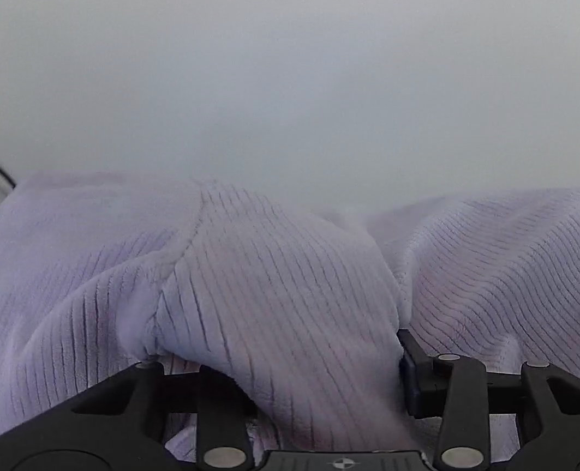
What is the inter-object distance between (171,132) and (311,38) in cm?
21.8

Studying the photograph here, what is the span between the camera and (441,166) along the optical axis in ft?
1.76

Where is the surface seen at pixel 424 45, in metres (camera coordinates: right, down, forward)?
(0.173, -0.255, 0.481)

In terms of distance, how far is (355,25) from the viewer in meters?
0.48

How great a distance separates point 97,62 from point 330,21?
327 millimetres

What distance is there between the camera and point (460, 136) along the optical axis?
1.704 feet

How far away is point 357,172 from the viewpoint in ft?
1.77

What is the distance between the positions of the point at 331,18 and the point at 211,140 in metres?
0.22

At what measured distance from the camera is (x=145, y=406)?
7.3 cm

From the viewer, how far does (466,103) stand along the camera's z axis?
0.50 metres

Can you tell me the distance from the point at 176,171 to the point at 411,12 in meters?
0.38

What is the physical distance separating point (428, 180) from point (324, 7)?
27.7cm

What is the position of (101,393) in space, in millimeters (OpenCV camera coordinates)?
(-42, 34, 78)

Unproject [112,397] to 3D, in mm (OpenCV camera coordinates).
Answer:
(-40, 35, 79)

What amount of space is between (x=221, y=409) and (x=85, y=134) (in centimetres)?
51.3

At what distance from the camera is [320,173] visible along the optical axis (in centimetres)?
53.9

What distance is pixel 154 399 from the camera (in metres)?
0.08

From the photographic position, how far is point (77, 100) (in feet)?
1.59
